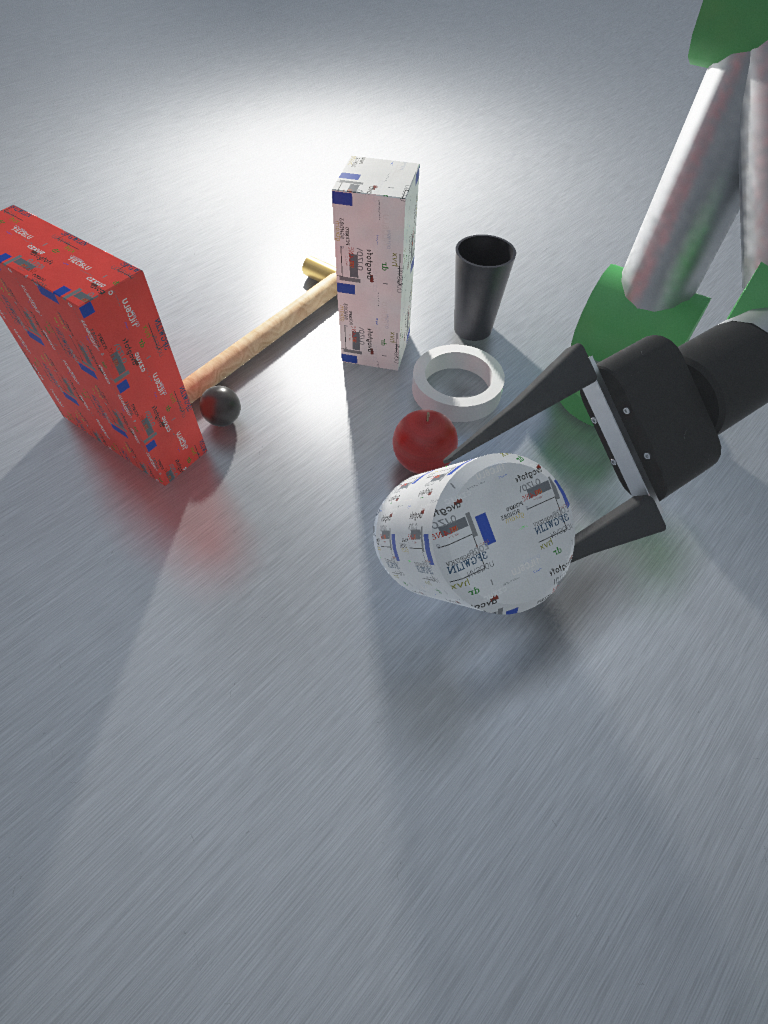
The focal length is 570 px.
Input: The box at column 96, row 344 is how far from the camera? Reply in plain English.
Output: Somewhere near 430 millimeters.
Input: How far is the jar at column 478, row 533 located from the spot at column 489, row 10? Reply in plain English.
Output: 1812 millimeters
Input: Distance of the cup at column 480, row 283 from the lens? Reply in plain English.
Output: 639 millimeters, roughly.
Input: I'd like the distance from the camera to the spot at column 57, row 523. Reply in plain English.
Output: Around 545 millimeters.
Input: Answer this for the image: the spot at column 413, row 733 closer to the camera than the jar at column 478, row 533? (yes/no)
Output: no
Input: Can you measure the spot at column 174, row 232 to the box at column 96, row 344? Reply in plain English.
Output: It comes to 517 millimeters.
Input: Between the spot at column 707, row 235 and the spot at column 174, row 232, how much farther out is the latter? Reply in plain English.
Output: Close to 364 millimeters.
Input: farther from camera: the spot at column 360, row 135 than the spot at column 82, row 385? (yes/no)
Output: yes
